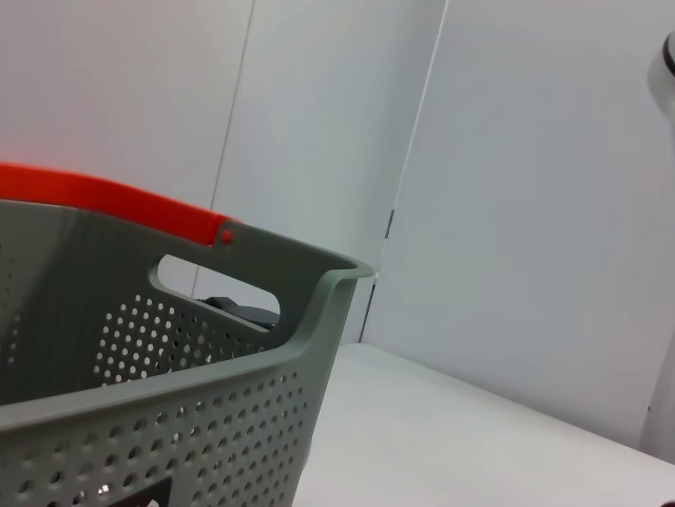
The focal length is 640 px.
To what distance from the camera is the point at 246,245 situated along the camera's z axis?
42.0 cm

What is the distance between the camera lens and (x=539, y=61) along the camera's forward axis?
85.5cm

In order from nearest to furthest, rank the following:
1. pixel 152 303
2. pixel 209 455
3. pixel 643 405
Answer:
pixel 209 455, pixel 152 303, pixel 643 405

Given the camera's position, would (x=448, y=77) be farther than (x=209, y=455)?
Yes

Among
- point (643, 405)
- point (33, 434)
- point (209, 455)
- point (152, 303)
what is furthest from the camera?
point (643, 405)

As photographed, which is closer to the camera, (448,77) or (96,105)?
(96,105)

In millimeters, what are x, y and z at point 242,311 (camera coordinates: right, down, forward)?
(-67, 40, 484)

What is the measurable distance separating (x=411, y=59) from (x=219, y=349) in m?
0.59

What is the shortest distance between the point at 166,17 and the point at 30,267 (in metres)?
0.22

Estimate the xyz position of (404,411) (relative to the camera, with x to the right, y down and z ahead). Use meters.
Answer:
(0.080, 0.167, 0.700)

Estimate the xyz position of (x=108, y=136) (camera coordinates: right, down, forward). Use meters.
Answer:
(-0.167, -0.091, 0.488)

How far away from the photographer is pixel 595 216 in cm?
82.4

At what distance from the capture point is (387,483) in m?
0.52

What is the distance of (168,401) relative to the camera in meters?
0.23

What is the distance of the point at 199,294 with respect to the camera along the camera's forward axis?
62.6cm

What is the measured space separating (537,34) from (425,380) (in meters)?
0.48

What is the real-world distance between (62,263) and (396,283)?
1.833 ft

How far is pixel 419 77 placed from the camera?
35.80 inches

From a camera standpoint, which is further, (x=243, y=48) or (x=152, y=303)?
(x=243, y=48)

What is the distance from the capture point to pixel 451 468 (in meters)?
0.58

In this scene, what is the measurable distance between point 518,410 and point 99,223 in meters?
0.57

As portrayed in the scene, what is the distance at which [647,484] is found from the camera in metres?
0.66

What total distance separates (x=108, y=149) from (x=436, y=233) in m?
0.53
